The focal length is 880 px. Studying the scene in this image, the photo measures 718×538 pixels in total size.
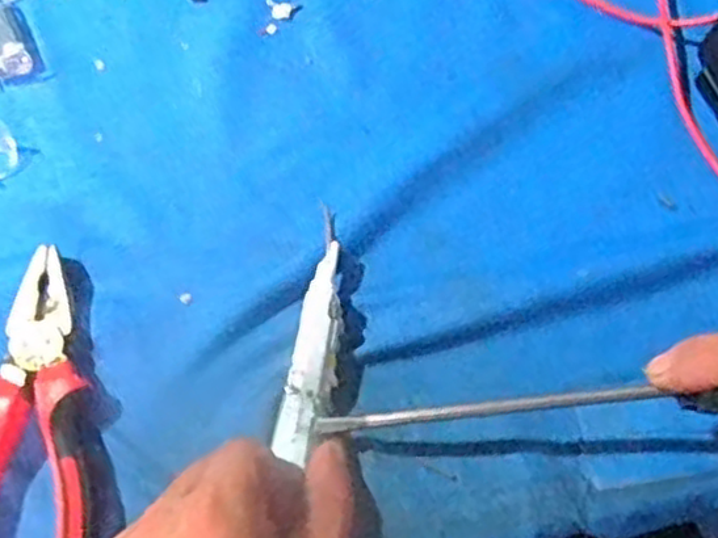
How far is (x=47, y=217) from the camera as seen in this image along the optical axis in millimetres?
413

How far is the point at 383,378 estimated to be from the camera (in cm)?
37.3

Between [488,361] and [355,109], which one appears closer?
[488,361]

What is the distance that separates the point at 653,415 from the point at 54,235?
27.7 cm

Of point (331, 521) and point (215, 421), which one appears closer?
point (331, 521)

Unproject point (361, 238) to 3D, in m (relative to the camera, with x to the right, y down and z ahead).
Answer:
(0.001, -0.014, 0.394)

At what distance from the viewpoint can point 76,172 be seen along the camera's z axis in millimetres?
422

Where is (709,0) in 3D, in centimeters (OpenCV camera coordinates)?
(18.0, -13.7, 45.1)

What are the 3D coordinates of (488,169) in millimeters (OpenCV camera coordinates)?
(61, -47, 415)

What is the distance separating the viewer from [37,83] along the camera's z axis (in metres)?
0.442

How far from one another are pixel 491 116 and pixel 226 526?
23.6 cm

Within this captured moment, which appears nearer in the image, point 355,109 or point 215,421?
point 215,421

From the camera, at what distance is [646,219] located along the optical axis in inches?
15.96

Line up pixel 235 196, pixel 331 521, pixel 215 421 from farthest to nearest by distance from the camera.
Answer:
pixel 235 196 → pixel 215 421 → pixel 331 521

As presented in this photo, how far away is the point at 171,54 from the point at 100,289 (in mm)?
130

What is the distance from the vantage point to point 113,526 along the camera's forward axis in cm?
35.3

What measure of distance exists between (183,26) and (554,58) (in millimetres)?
191

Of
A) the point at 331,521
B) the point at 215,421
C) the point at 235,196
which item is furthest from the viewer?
the point at 235,196

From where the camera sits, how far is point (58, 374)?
1.185 ft

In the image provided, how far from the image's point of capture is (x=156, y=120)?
0.431m

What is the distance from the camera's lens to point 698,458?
0.356 meters

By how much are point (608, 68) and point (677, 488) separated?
206 mm

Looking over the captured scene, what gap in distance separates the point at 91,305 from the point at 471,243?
17.3 cm
